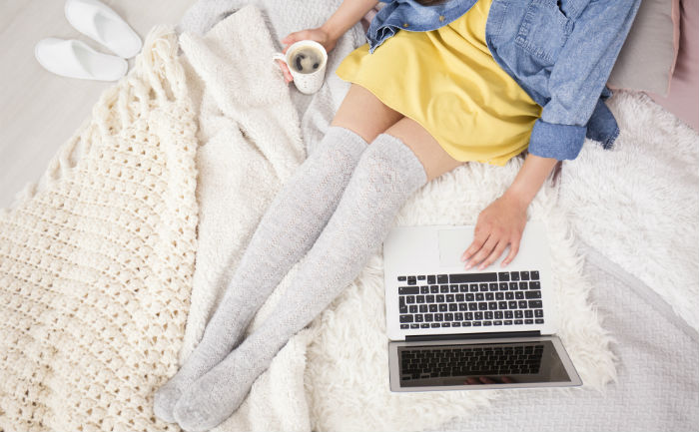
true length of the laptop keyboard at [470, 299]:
26.7 centimetres
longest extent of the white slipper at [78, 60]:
21.9 centimetres
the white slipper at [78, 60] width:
8.4 centimetres
